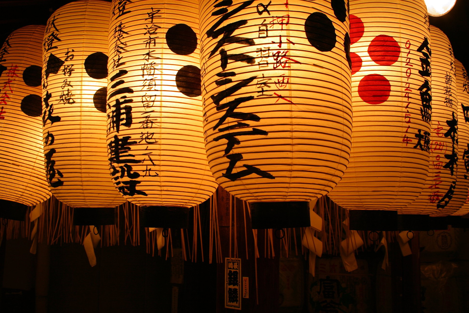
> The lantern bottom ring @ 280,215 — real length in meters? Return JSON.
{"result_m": 0.18}
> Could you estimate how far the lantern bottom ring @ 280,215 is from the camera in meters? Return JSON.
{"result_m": 1.64}
